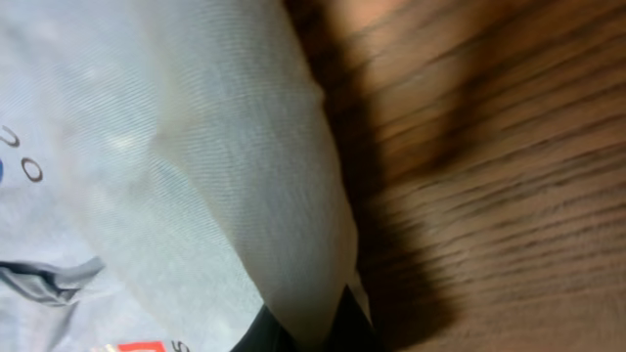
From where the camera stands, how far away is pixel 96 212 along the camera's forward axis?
0.480 feet

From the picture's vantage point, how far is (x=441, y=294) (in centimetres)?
11.3

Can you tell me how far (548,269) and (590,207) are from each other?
0.023m

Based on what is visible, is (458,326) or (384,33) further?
(458,326)

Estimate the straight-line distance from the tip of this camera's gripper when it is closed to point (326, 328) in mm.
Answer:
26

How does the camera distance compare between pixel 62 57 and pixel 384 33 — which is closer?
pixel 384 33

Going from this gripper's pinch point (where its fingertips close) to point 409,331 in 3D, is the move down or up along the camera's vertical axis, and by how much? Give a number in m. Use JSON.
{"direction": "down", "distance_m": 0.029}

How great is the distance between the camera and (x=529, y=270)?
0.315 ft

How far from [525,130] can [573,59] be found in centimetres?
1.8

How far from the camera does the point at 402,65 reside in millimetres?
83

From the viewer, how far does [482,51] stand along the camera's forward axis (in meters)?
0.075

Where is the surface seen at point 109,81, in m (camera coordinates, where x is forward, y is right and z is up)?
(0.118, -0.075, 0.035)

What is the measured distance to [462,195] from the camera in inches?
3.67

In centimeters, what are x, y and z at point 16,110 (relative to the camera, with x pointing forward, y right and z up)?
(14.1, -13.2, 2.9)

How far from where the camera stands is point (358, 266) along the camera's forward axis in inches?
4.76

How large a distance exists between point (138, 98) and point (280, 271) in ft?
0.279

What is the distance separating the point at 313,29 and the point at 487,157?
0.195 feet

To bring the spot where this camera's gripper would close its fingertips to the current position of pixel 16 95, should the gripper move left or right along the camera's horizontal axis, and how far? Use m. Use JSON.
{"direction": "left", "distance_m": 0.128}

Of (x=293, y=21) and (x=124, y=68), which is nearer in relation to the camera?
(x=293, y=21)

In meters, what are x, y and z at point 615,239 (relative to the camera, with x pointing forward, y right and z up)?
(0.083, 0.081, -0.017)

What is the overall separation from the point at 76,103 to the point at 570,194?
0.173 m

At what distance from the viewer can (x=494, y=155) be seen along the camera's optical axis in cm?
8.5

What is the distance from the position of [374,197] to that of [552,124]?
51mm

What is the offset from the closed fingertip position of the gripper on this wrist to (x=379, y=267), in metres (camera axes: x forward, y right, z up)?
(0.023, 0.026, 0.000)

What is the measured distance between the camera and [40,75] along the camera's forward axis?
0.129 meters
